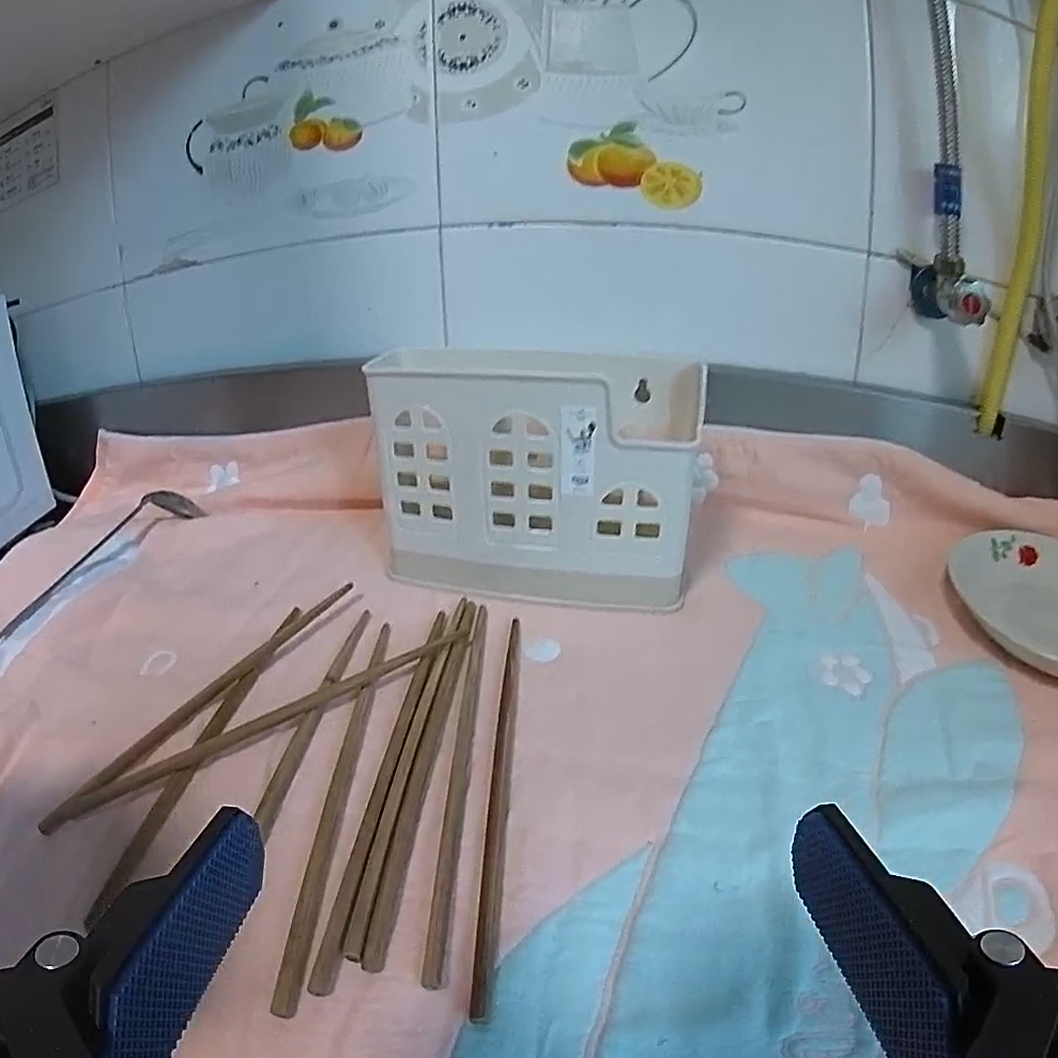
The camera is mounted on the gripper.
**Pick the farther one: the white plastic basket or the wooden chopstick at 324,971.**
white plastic basket

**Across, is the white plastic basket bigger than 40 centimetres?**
nope

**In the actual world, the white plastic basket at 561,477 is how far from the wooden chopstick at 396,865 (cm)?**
22.1

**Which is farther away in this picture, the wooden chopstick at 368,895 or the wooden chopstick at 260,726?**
wooden chopstick at 260,726

